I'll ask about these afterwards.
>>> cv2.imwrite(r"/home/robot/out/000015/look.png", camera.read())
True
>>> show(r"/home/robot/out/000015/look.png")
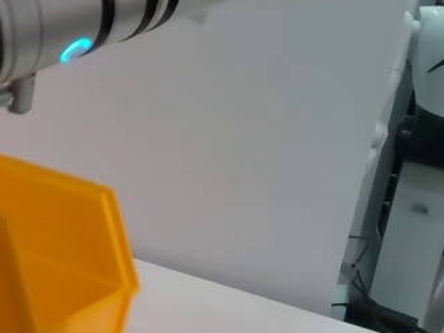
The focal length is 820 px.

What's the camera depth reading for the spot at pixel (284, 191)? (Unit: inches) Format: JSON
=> {"answer_in": 32.7}
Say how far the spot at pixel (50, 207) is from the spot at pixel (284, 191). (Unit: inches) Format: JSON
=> {"answer_in": 12.6}
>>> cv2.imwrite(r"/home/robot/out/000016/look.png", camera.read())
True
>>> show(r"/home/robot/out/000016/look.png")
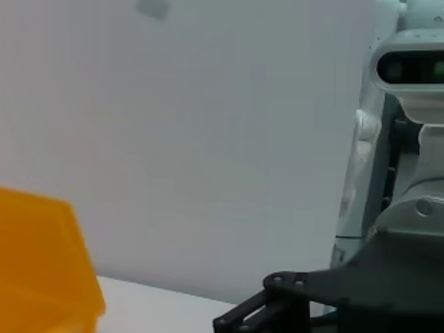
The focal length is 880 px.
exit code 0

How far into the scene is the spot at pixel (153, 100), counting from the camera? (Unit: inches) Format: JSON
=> {"answer_in": 32.4}
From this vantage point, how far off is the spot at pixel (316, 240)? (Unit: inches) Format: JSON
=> {"answer_in": 32.1}
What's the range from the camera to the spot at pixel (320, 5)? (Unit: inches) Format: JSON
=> {"answer_in": 31.1}
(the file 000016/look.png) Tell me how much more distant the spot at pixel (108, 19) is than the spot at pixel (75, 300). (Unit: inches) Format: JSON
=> {"answer_in": 11.2}
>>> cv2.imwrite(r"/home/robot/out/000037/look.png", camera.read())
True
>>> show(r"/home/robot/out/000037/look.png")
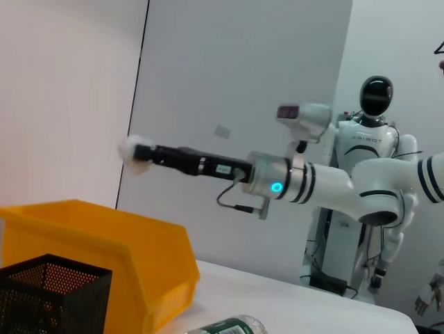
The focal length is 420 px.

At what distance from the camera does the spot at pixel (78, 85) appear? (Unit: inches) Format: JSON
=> {"answer_in": 27.9}
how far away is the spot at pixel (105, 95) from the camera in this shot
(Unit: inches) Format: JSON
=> {"answer_in": 31.0}
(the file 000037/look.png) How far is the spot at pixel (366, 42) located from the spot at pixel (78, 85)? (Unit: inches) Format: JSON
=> {"answer_in": 90.0}
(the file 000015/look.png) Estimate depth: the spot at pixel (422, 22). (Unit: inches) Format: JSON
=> {"answer_in": 91.6}
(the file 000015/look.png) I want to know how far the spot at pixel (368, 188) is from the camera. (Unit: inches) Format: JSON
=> {"answer_in": 102.0}
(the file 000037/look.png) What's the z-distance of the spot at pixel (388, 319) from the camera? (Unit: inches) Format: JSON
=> {"answer_in": 27.5}
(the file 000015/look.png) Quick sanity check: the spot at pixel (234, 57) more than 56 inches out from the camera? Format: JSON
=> {"answer": false}
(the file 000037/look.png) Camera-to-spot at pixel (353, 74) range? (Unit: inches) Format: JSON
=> {"answer_in": 103.1}
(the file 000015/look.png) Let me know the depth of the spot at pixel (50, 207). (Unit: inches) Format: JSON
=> {"answer_in": 22.2}
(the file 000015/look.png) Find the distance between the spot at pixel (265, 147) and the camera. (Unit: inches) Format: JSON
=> {"answer_in": 32.6}
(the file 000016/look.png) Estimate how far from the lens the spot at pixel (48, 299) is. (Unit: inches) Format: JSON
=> {"answer_in": 21.3}
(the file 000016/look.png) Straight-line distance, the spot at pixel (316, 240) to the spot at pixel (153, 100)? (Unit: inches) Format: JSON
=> {"answer_in": 7.8}
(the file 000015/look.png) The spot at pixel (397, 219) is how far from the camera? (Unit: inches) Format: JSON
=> {"answer_in": 100.7}
